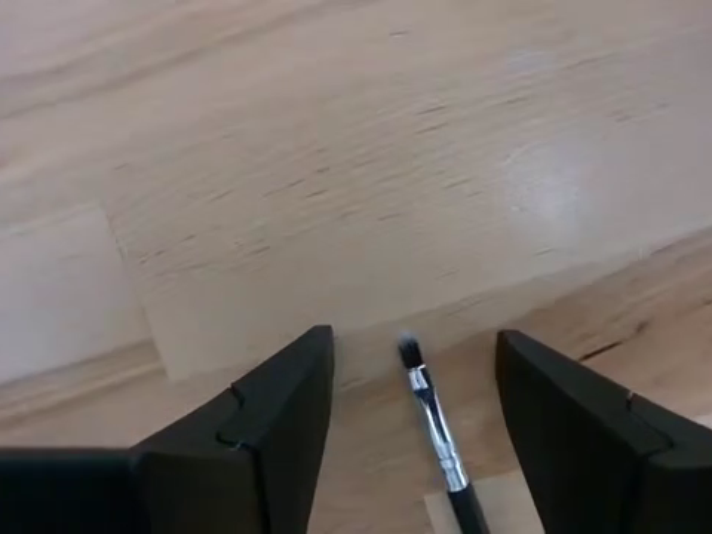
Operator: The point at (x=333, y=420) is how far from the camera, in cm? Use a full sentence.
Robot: The point at (x=333, y=420) has a depth from the camera of 10.4 cm.
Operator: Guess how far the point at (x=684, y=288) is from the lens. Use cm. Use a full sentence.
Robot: The camera sees the point at (x=684, y=288) at a depth of 9.9 cm.
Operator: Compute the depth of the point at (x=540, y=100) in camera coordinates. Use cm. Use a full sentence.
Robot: From where the picture was taken, the point at (x=540, y=100) is about 9.1 cm away.
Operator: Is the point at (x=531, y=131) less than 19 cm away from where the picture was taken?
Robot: Yes
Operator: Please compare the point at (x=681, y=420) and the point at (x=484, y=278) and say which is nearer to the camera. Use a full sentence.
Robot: Comparing the point at (x=681, y=420) and the point at (x=484, y=278), the smaller distance from the camera belongs to the point at (x=681, y=420).
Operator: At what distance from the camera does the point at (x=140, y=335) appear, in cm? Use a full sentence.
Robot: The distance from the camera to the point at (x=140, y=335) is 9.9 cm.
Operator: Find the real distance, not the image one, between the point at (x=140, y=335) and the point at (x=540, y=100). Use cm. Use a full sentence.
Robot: The 3D distance between the point at (x=140, y=335) and the point at (x=540, y=100) comes to 9.3 cm.
